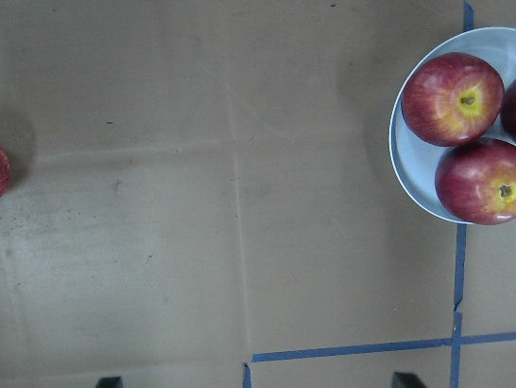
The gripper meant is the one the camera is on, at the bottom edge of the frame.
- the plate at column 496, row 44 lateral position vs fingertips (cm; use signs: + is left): -24
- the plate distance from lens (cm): 41
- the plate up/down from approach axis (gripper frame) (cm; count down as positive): -20
